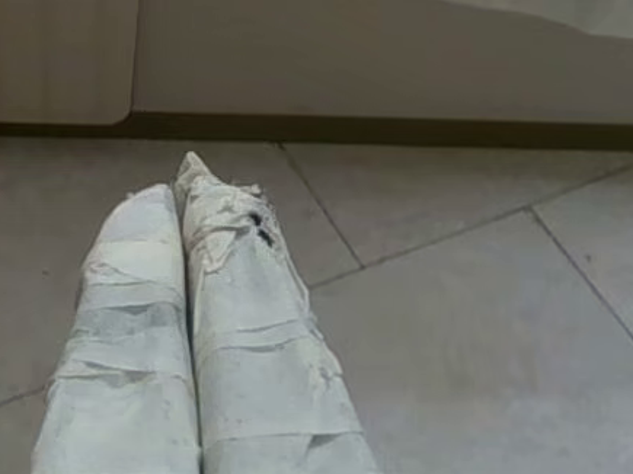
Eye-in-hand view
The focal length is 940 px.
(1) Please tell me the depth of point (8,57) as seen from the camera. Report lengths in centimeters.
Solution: The z-distance from the camera to point (8,57) is 77.8cm.
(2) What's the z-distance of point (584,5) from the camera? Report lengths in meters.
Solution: Measured from the camera, point (584,5) is 0.824m away.
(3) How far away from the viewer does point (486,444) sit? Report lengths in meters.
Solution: Point (486,444) has a depth from the camera of 0.824m.
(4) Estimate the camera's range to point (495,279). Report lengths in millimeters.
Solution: In camera coordinates, point (495,279) has a depth of 922mm.
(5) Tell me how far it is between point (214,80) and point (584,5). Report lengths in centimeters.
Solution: The Euclidean distance from point (214,80) to point (584,5) measures 30.9cm.
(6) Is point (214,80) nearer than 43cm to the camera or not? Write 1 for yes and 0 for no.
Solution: 0
